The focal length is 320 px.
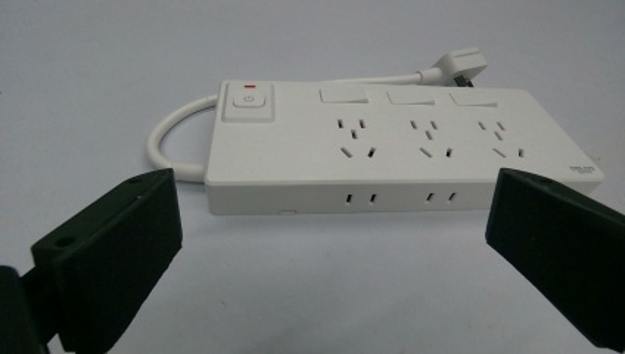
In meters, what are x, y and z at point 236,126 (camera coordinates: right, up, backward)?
(-0.042, 0.028, -0.175)

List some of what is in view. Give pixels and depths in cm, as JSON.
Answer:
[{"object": "strip", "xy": [398, 148], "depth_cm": 17.4}]

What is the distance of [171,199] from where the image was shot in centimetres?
8.6

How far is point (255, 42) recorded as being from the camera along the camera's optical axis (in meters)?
0.290

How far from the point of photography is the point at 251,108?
0.601 feet

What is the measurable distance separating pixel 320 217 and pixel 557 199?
0.112 metres

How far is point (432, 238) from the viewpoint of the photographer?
0.553ft

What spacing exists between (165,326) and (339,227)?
0.090m

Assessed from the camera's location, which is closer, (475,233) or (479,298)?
(479,298)

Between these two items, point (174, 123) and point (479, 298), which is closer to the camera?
point (479, 298)

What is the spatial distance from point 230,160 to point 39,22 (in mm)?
267

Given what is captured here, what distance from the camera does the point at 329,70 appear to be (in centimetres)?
27.0

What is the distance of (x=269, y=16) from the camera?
0.328m

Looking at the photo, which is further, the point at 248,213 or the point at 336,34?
the point at 336,34

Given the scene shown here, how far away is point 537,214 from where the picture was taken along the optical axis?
7.7cm

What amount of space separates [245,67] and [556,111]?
10.09 inches

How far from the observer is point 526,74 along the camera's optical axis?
0.294 m

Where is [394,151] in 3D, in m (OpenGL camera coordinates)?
(0.044, 0.014, -0.173)
